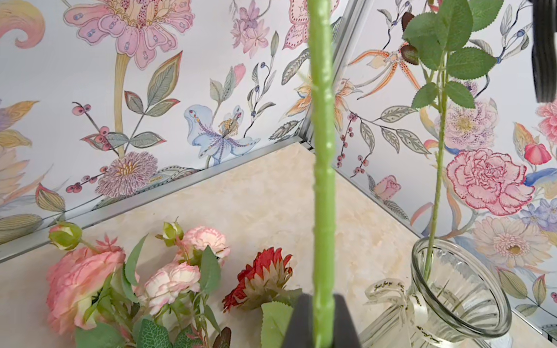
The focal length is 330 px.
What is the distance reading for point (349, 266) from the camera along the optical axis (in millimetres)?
581

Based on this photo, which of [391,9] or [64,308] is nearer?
[64,308]

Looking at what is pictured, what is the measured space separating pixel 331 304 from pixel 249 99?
592 millimetres

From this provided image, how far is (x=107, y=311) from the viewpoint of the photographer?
1.200 ft

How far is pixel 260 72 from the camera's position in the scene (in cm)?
62.4

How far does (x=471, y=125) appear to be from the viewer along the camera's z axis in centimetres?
63.4

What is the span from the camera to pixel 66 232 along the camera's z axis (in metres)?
0.413

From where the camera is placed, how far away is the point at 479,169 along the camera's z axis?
649 millimetres

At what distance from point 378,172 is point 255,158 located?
1.001 feet

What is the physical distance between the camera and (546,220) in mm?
597

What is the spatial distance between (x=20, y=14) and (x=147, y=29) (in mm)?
124

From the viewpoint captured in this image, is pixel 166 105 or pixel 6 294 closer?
pixel 6 294

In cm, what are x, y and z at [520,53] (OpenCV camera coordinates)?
(44.8, -20.7, 54.2)

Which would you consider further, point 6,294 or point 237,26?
point 237,26

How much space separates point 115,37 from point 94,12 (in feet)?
0.119

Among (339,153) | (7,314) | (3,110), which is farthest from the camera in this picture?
(339,153)

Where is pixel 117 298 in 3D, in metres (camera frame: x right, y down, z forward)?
(-0.157, 0.113, 0.381)

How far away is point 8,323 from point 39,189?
141mm

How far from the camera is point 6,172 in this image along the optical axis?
1.374 ft

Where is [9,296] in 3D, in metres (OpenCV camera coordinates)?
(-0.279, 0.116, 0.416)

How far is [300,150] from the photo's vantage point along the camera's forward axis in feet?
2.619

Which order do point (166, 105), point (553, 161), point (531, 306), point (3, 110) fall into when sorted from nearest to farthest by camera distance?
point (3, 110) → point (166, 105) → point (553, 161) → point (531, 306)

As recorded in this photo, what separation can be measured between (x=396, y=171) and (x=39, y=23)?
2.243ft
